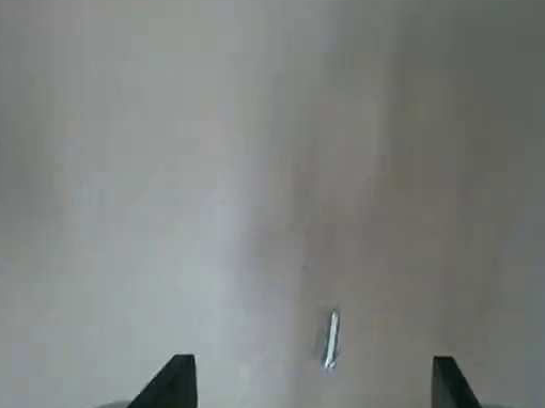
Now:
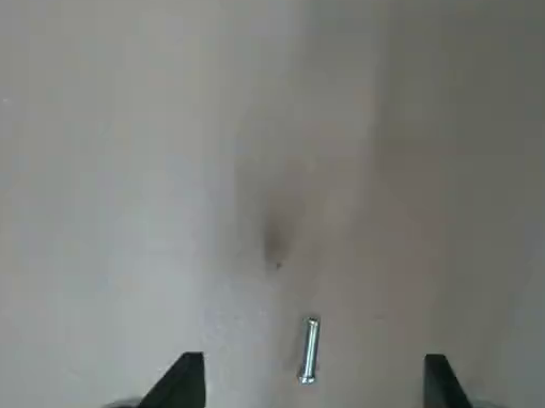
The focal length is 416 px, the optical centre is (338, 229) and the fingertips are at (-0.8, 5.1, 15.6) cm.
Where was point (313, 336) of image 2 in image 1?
[334, 326]
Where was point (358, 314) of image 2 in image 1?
[372, 307]
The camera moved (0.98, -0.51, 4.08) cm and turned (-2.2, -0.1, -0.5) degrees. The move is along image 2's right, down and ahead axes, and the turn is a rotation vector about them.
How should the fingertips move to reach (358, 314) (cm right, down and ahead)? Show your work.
Match in image 1: (372, 307)
Lens distortion: small
With the camera's turn undone = (372, 307) rotated by (2.2, 0.1, 0.5) degrees = (372, 291)
Shift in y = 291 - 314 = -23 px
Pixels from centre = 291 - 229 = 62 px
Depth = (focal length * move down - pixels from centre * move ahead) / shift = (416 * (-0.51) - 62 * 4.08) / (-23) = (-212.16 - 252.96) / (-23) = -465.12 / (-23) = 20.2 cm
Right of the camera = (x - centre x) * depth / focal length = (358 - 338) * 20.2 / 416 = 1.0 cm
Down from the camera = (y - centre y) * depth / focal length = (314 - 229) * 20.2 / 416 = 4.1 cm
Offset = (right, down, depth) - fingertips = (1.0, 4.1, 20.2) - (-0.8, 5.1, 15.6) = (1.8, -1.0, 4.6) cm
Between the fingers? no
